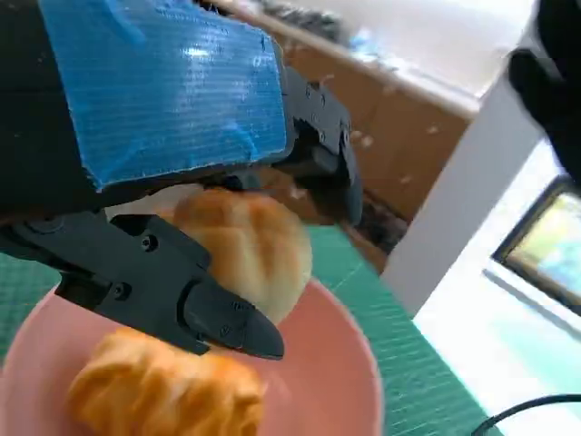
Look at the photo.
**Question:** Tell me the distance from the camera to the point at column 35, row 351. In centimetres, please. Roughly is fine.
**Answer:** 17 cm

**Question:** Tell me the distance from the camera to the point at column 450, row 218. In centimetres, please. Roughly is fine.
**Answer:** 87 cm

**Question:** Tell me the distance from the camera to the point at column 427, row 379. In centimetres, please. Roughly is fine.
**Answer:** 36 cm

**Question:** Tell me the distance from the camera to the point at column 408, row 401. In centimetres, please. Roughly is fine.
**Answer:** 33 cm

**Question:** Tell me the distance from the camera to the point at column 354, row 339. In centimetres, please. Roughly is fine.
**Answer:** 24 cm

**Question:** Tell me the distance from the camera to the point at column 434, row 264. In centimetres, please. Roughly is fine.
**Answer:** 92 cm

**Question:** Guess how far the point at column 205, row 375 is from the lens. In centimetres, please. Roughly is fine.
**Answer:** 21 cm

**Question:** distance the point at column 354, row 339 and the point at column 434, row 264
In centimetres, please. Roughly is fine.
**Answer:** 75 cm

